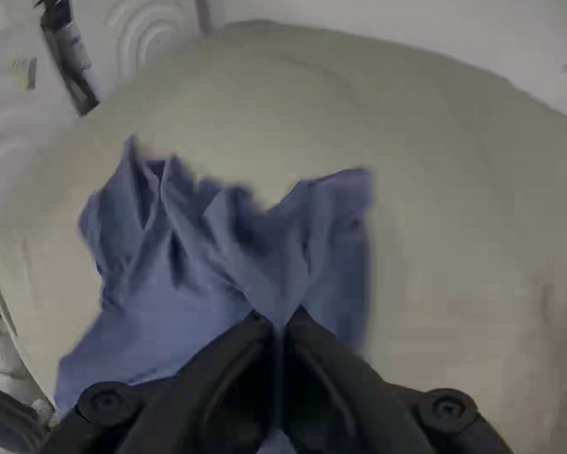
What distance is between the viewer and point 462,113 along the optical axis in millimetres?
367

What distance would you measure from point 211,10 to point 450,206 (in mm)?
1214

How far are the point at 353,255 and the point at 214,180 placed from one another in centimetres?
18.4

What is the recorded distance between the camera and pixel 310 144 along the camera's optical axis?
315mm

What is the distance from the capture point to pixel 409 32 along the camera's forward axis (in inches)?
24.53

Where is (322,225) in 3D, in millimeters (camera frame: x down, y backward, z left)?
(-1, -235, -38)

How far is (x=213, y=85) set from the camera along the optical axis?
0.42 metres

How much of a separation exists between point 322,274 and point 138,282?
178mm

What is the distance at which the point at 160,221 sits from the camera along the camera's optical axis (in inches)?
9.51

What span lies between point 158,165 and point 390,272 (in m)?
0.31

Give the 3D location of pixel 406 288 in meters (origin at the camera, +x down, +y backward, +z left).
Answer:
(0.061, -0.214, -0.118)

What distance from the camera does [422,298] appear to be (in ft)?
0.68

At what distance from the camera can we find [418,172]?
0.28m

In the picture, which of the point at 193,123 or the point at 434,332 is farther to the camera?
the point at 193,123

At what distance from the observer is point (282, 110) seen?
1.184 ft

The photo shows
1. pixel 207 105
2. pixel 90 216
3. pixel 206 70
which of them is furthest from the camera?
pixel 206 70

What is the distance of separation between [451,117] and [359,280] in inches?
14.81

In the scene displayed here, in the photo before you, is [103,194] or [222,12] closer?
[103,194]

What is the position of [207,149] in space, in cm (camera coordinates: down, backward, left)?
(-10.7, -32.0, 10.7)

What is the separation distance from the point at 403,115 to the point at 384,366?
37.0 centimetres

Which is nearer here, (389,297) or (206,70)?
(389,297)

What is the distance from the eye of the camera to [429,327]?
0.631ft

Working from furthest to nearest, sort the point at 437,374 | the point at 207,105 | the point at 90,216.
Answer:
the point at 207,105
the point at 90,216
the point at 437,374
